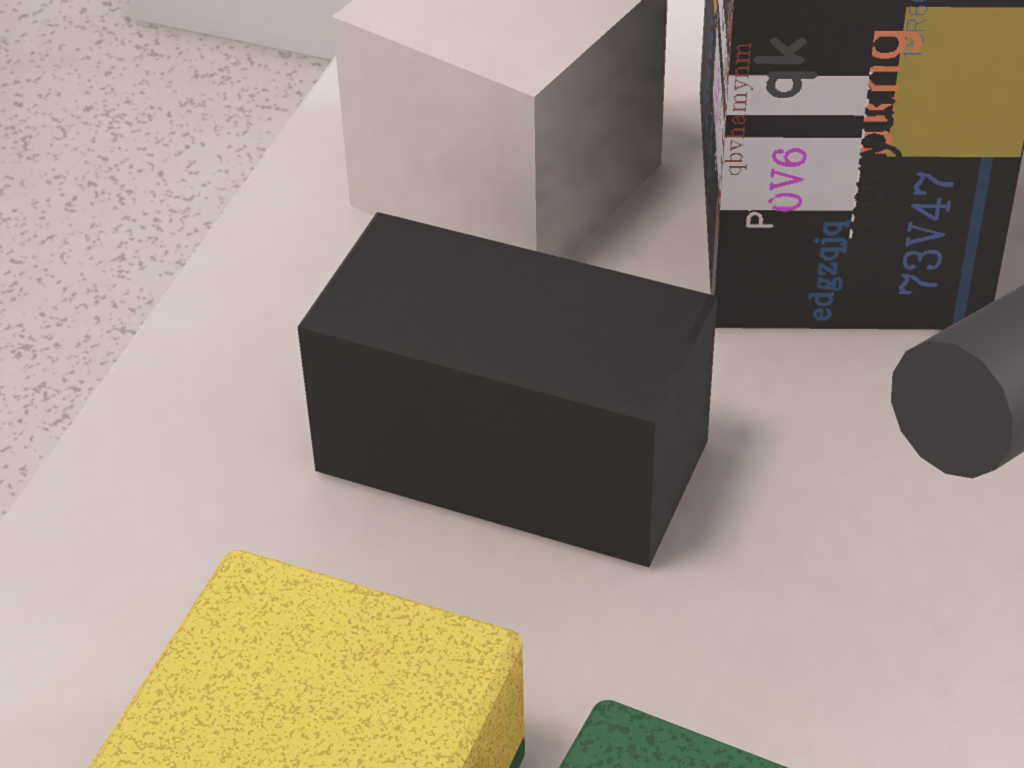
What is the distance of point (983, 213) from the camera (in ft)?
1.614

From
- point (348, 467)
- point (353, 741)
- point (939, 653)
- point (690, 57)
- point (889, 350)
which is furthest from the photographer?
point (690, 57)

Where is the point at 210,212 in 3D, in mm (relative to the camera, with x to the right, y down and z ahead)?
(-291, -166, 2017)

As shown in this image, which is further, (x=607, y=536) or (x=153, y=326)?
(x=153, y=326)

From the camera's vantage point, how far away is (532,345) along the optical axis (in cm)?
44.7

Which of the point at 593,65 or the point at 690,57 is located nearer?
the point at 593,65

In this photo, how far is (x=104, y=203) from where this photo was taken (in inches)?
79.90

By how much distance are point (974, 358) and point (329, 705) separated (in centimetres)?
14.9

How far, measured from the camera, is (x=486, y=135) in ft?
1.671

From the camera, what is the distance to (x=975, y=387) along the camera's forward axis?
305mm

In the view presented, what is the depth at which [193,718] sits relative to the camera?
0.390m

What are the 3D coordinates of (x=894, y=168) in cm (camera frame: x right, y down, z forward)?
(8.9, -5.0, 48.3)

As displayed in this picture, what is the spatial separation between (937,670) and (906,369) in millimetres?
148

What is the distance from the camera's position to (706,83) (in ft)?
1.823

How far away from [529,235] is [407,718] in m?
0.168

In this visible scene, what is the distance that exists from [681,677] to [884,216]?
0.409ft

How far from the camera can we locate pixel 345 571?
46.7 centimetres
